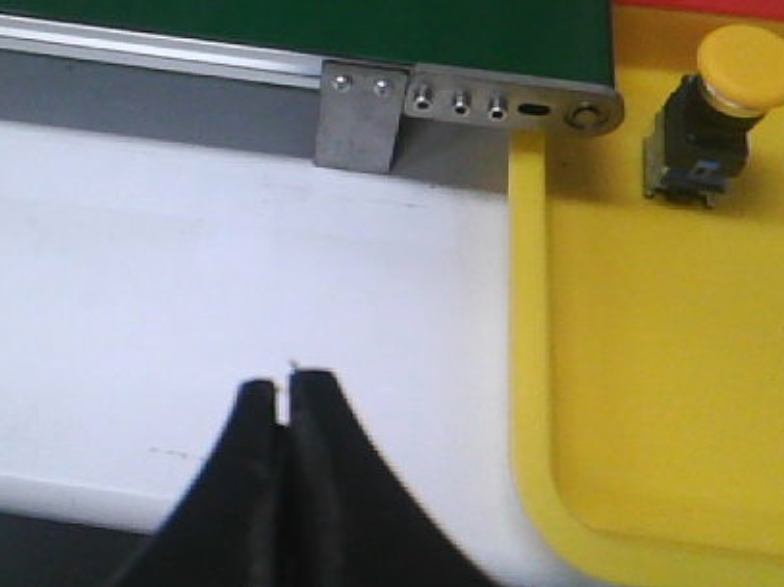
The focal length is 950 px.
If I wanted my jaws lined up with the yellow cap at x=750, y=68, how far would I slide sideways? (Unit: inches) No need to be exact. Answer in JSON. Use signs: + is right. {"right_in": 7}
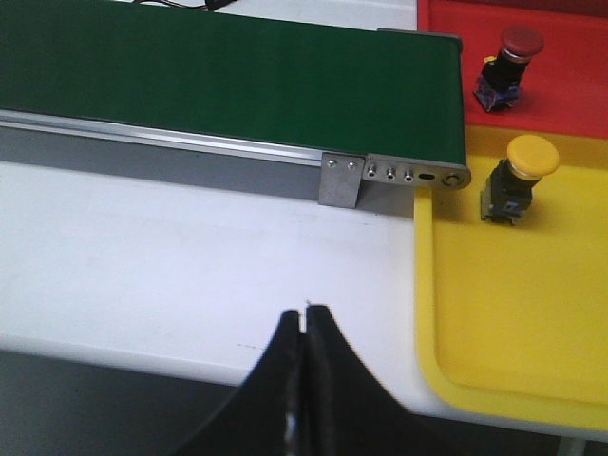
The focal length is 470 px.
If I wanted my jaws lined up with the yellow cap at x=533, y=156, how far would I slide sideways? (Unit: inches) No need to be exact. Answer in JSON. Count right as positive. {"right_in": 7}
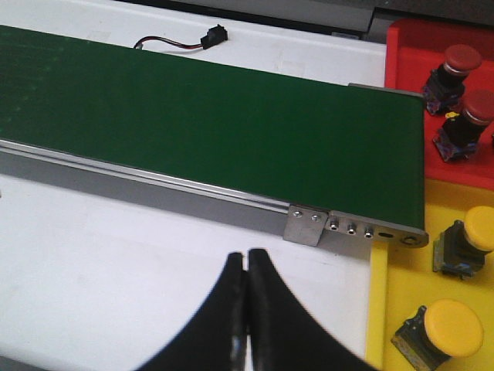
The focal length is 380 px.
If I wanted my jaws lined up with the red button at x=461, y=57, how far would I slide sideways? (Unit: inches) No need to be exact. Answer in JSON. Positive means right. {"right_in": 9}
